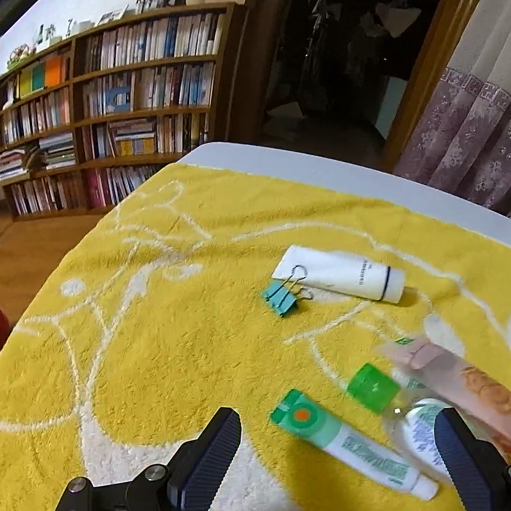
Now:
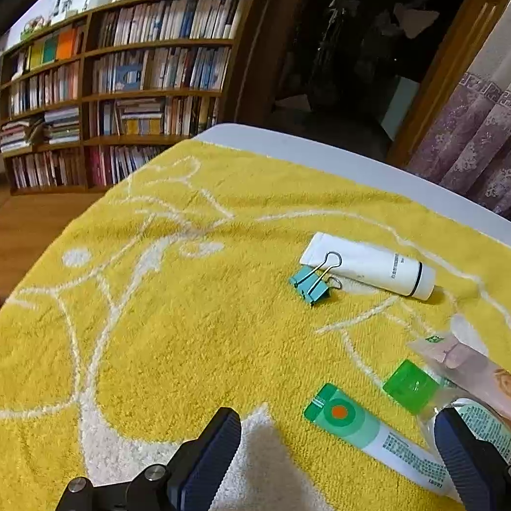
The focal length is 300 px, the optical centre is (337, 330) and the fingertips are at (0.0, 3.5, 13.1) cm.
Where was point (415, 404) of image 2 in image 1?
[376, 405]
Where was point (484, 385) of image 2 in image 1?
[450, 384]
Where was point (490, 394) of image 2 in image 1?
[455, 393]
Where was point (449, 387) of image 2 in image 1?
[416, 388]
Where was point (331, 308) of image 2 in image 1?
[300, 319]
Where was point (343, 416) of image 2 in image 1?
[305, 418]
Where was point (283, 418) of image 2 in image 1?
[251, 422]
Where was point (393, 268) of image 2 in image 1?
[360, 275]
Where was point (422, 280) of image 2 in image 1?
[391, 284]
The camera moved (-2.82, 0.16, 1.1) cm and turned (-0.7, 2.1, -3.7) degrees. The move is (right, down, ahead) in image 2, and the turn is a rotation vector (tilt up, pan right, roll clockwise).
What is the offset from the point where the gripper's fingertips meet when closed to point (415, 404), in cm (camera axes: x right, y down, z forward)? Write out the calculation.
Match in image 1: (376, 405)
Lens distortion: small
With the camera's turn undone = (376, 405) rotated by (0.7, -2.1, 3.7) degrees = (360, 403)
Shift in x = 360 - 415 = -55 px
Pixels from centre = 360 - 337 = 23 px
Depth = (focal length * move right - pixels from centre * move ahead) / shift = (300 * (-2.82) - 23 * 1.1) / (-55) = (-846 - 25.3) / (-55) = -871.3 / (-55) = 15.8 cm
Right of the camera ≈ 4.3 cm
Down from the camera ≈ 4.1 cm
Offset = (right, down, depth) - fingertips = (4.3, 4.1, 15.8) - (0.0, 3.5, 13.1) = (4.3, 0.6, 2.7) cm
Between the fingers? no
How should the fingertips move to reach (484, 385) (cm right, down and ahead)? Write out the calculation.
Match in image 1: (450, 384)
Lens distortion: too large to triangulate
Estimated depth ≈ 15.8 cm
Right of the camera ≈ 8.6 cm
Down from the camera ≈ 3.2 cm
Offset = (right, down, depth) - fingertips = (8.6, 3.2, 15.8) - (0.0, 3.5, 13.1) = (8.6, -0.3, 2.7) cm
Between the fingers? no
